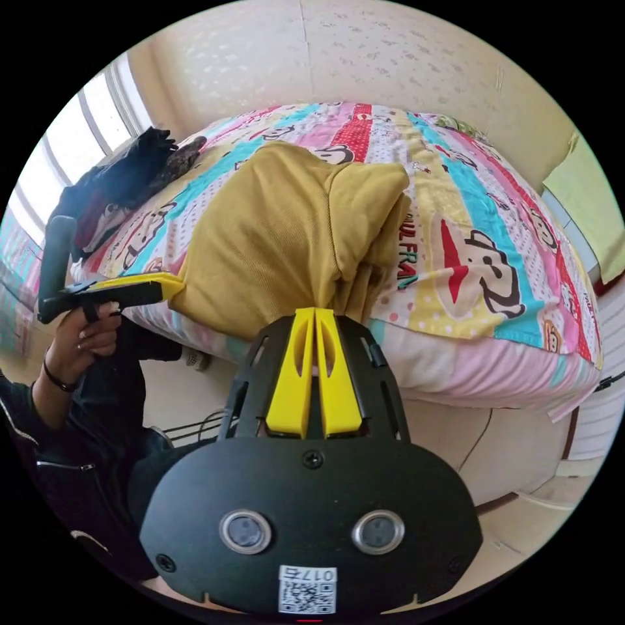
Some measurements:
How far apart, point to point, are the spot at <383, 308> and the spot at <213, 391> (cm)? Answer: about 92.3 centimetres
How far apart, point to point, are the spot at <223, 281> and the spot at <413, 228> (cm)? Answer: about 25.5 centimetres
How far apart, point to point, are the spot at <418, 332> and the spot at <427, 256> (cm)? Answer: about 9.8 centimetres
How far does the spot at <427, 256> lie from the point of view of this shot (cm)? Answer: about 19.2 centimetres
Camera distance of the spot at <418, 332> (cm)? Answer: about 16.9 centimetres
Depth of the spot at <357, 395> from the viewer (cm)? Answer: about 6.8 centimetres
